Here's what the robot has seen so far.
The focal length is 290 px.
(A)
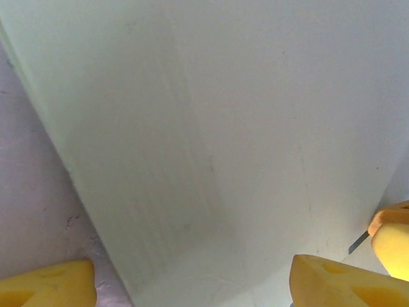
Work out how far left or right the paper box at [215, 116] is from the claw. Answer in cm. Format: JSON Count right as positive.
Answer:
{"right_cm": 0.9}
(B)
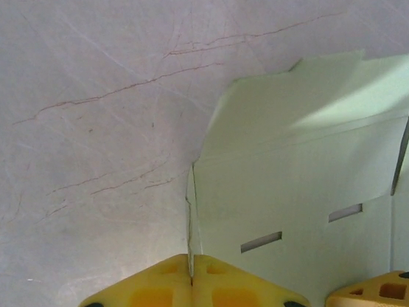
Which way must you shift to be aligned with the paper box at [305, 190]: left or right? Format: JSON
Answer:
{"answer": "right"}
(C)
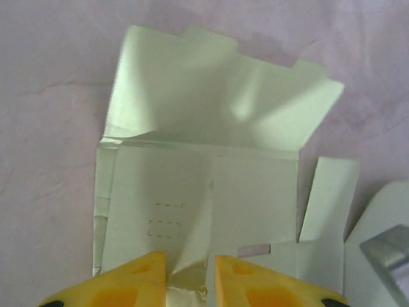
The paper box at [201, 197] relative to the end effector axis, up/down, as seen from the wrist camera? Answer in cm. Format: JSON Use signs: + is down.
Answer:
{"down_cm": -1.2}
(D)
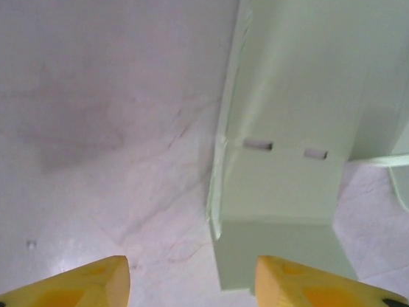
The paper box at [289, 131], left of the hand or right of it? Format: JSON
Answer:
{"answer": "right"}
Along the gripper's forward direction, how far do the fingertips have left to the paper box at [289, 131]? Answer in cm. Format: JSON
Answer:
{"answer_cm": 10.2}
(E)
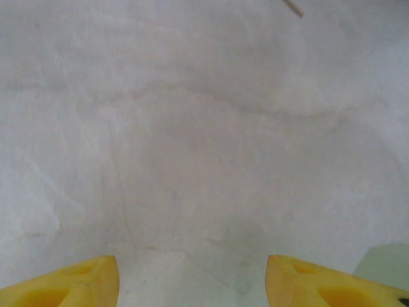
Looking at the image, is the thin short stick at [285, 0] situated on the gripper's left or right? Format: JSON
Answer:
{"answer": "right"}
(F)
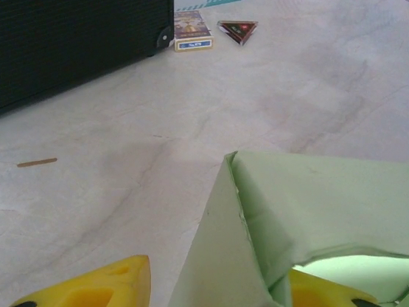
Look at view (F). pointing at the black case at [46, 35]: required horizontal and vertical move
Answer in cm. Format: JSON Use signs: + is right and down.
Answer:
{"right_cm": -15.0, "down_cm": -5.9}
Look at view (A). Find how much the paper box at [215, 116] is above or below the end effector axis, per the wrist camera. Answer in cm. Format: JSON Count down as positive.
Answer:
{"down_cm": -4.1}
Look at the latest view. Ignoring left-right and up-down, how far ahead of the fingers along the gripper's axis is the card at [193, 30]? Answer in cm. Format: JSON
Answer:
{"answer_cm": 41.8}
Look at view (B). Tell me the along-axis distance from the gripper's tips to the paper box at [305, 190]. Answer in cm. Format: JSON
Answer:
{"answer_cm": 3.8}
